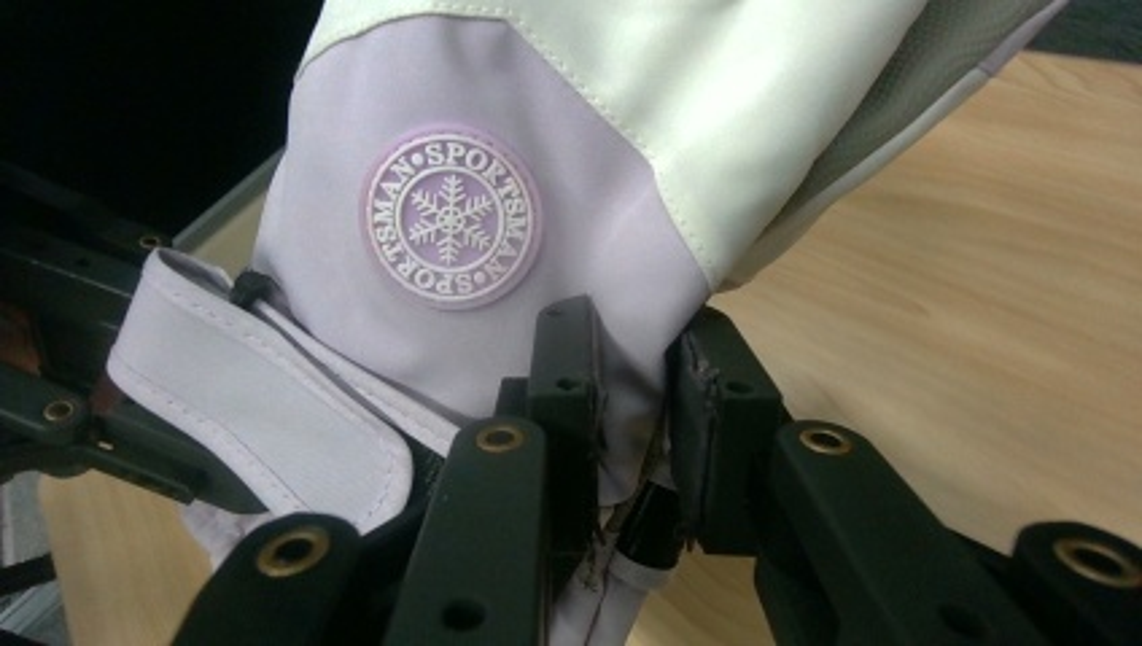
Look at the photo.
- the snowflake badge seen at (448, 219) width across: 28 mm.
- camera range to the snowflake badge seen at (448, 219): 94 mm.
